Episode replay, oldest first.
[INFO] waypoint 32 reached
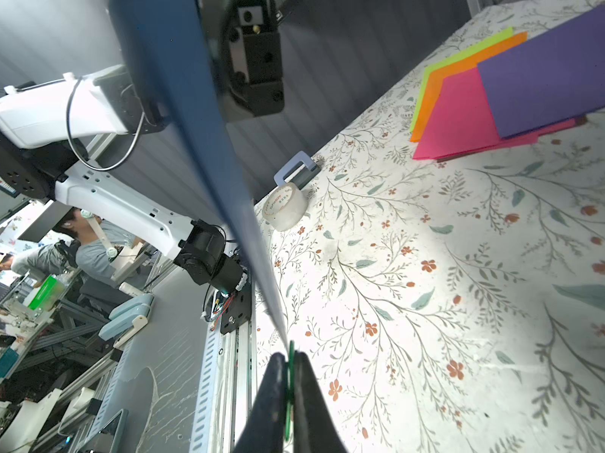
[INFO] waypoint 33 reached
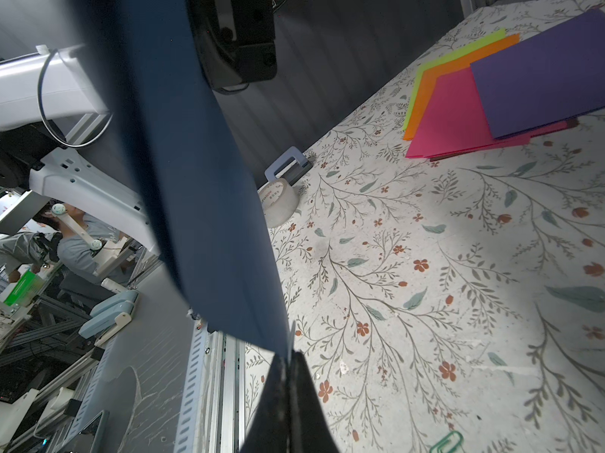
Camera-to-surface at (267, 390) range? 0.074 m.
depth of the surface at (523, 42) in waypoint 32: 0.422 m.
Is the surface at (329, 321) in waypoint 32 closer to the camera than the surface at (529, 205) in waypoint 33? No.
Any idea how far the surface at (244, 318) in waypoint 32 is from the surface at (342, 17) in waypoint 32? 0.651 m.
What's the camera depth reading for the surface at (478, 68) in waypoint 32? 0.454 m.
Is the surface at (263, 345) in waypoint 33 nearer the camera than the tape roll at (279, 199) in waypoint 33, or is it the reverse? The surface at (263, 345) in waypoint 33.
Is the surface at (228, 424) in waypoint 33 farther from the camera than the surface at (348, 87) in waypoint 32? No.
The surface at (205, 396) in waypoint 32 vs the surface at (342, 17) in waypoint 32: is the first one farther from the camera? No.
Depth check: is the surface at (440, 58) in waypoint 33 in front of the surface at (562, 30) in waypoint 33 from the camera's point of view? No.
